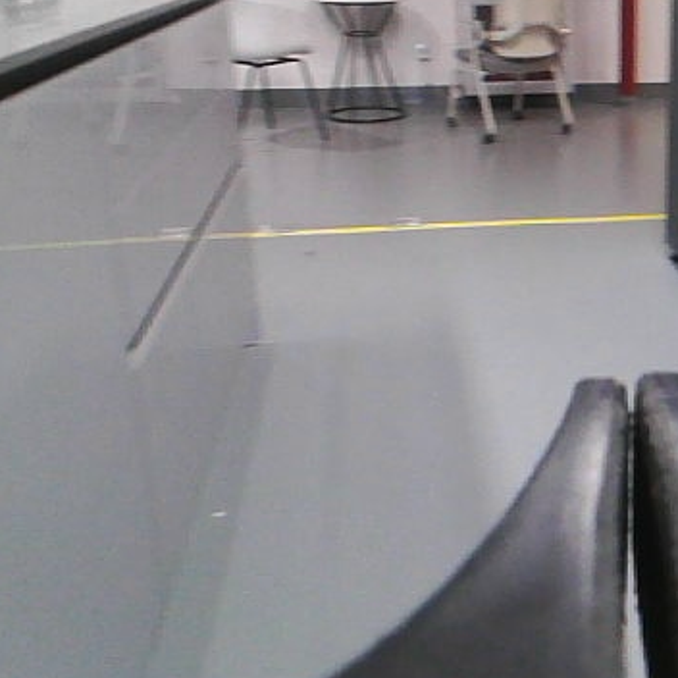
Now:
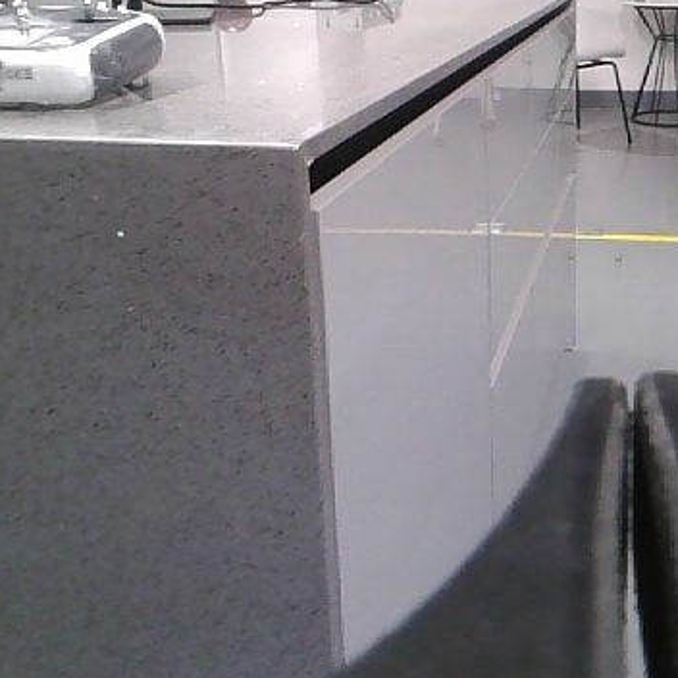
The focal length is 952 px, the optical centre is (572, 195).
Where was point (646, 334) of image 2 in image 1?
[333, 324]
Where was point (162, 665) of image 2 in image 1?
out of view
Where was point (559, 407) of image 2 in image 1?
[239, 404]
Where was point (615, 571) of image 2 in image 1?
on the gripper
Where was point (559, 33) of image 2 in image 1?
[205, 26]
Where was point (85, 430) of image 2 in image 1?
out of view
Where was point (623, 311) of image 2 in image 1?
[310, 304]
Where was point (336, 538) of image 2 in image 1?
out of view
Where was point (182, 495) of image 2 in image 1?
out of view
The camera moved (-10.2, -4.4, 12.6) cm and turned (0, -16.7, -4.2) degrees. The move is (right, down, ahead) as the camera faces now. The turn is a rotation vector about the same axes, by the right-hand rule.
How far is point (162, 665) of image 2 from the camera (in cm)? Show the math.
In image 1: out of view, so can't triangulate
Depth ≈ 71.8 cm
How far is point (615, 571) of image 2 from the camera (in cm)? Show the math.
In image 1: it moves with the camera, so can't triangulate
Depth ≈ 7.7 cm
